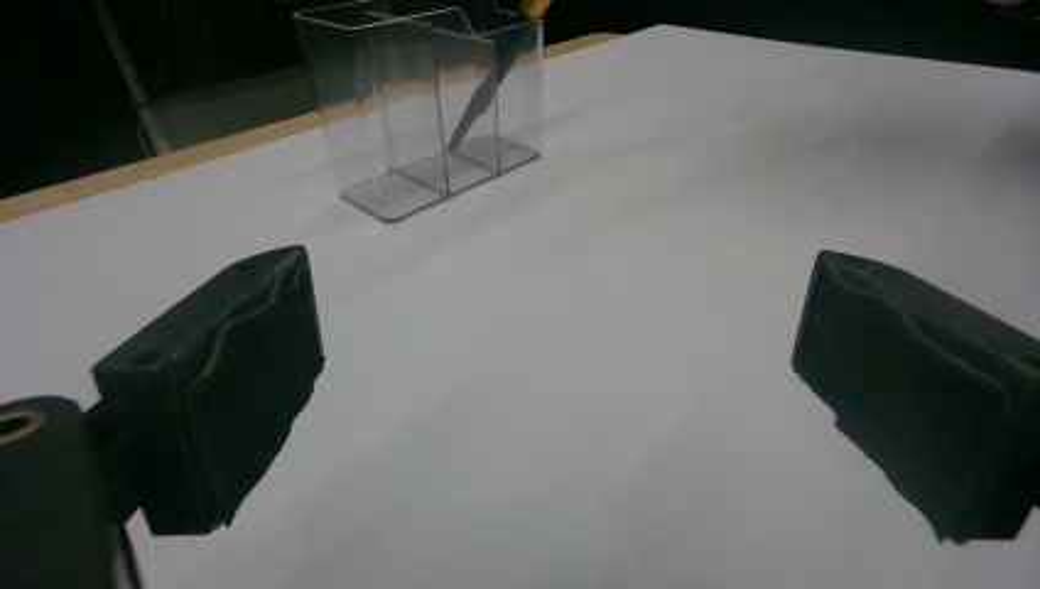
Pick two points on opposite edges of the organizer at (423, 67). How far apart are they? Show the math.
Physical size ≈ 13.2 cm
Edges: (323, 120), (540, 81)
Size in the image = sqrt((540 - 323)^2 + (120 - 81)^2) = 220 px
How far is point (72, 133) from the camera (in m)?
1.487
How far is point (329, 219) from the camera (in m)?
0.308
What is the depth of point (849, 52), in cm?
59.2
